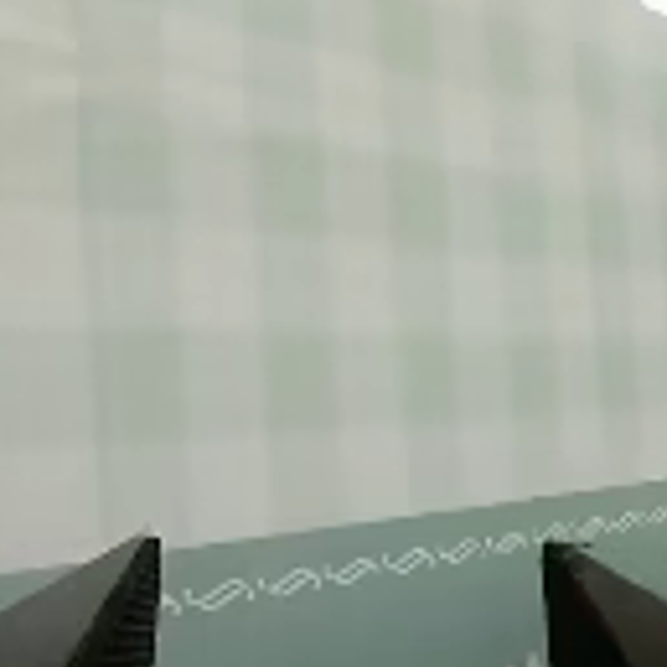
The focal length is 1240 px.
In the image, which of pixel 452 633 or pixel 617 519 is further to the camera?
pixel 617 519

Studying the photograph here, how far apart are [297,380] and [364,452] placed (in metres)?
0.046

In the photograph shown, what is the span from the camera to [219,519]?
450 mm

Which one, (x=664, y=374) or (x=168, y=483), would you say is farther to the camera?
(x=664, y=374)

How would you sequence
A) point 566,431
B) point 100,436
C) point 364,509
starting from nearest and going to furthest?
point 100,436
point 364,509
point 566,431

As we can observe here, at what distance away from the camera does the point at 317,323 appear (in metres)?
0.498

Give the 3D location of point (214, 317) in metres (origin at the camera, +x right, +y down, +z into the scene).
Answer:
(-0.044, -0.006, 0.460)

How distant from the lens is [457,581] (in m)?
0.539

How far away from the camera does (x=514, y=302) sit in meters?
0.595

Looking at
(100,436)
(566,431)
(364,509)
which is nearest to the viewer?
(100,436)

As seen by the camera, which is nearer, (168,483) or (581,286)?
(168,483)

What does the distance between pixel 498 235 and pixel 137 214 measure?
0.212 meters

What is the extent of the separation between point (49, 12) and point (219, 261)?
4.13 inches

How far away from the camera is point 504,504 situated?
1.868 feet

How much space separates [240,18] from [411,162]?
10.6 centimetres

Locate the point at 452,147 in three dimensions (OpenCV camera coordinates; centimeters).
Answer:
(5.5, -8.6, 57.6)

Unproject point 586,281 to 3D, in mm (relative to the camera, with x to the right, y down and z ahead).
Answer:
(131, -27, 643)

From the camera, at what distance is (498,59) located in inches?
24.04

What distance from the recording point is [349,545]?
1.624 feet

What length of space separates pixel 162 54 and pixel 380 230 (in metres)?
0.124

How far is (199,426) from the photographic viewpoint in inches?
17.66

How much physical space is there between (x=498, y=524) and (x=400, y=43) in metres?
0.221

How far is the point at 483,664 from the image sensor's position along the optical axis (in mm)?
545
